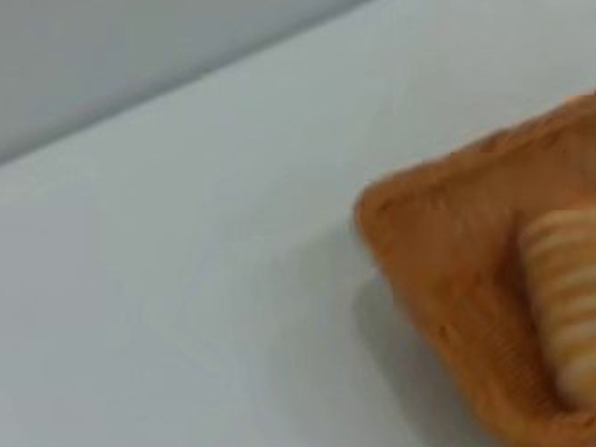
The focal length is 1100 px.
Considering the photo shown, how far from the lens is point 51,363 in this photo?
68.6 cm

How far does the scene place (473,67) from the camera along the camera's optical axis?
0.84 meters

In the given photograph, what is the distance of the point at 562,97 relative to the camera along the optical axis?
0.79 metres

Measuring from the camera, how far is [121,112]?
0.89 metres

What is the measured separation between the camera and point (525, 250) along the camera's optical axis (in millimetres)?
644

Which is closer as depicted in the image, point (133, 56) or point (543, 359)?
point (543, 359)

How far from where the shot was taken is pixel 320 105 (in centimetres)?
83.3

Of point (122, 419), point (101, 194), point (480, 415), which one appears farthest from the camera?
point (101, 194)

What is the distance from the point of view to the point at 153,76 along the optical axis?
887mm

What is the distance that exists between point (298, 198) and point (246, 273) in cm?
7.4

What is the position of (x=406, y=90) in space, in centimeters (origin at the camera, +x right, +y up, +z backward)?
(8.1, 9.9, -82.7)

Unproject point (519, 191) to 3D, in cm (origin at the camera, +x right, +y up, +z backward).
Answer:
(13.3, 2.0, -66.0)

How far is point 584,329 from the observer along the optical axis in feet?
1.91

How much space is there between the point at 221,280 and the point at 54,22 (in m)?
0.24

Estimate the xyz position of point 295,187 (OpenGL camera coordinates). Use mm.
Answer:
(-2, 25, -768)

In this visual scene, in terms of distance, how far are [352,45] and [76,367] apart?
351mm

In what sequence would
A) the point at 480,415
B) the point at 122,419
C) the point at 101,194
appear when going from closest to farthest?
the point at 480,415 → the point at 122,419 → the point at 101,194

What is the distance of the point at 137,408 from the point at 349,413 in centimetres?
12.8

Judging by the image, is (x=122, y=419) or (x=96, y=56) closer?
(x=122, y=419)

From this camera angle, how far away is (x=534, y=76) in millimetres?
815

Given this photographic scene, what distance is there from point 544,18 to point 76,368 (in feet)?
1.48

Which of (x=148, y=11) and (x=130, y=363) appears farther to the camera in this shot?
(x=148, y=11)

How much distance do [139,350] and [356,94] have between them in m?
0.27
